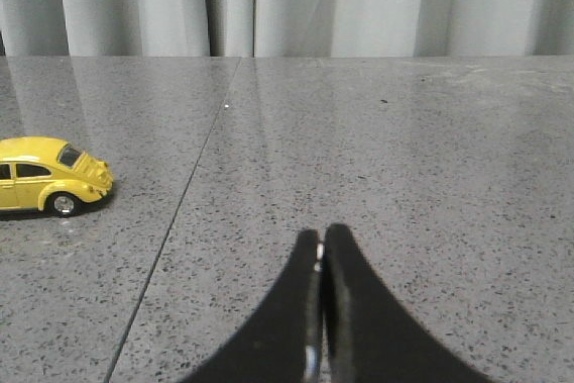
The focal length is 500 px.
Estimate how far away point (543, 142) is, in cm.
42.7
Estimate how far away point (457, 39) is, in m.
0.718
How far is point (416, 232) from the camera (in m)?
0.297
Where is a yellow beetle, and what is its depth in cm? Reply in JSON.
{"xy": [45, 173], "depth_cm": 30.4}
